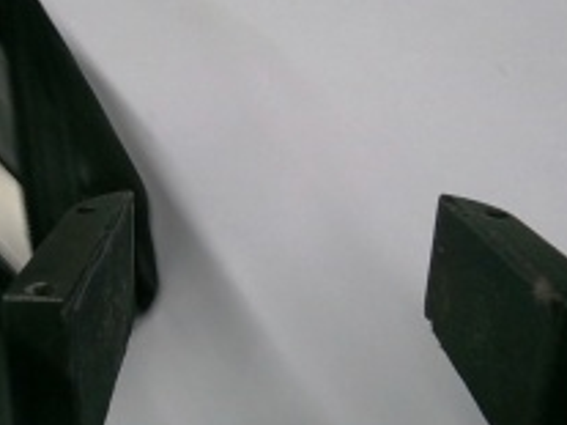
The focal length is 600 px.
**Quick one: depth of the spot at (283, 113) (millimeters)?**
232 mm

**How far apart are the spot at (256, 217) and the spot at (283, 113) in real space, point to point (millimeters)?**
49 mm

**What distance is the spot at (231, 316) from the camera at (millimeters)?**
185 mm

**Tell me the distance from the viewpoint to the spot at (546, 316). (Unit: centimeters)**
7 cm

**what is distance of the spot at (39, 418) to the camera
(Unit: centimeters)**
7 cm

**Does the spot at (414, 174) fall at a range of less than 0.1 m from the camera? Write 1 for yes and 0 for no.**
0

